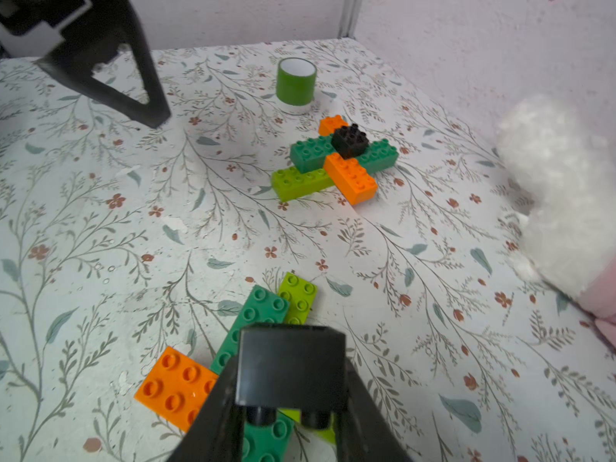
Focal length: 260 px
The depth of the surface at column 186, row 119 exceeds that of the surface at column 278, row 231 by 8.0 cm.
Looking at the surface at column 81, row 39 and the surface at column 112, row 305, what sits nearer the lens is the surface at column 81, row 39.
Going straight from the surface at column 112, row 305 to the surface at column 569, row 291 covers 44.1 cm.
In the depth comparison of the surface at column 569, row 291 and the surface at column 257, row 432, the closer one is the surface at column 257, row 432.
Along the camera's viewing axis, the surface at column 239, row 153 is 35.2 cm out.
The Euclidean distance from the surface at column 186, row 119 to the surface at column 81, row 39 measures 23.4 cm.
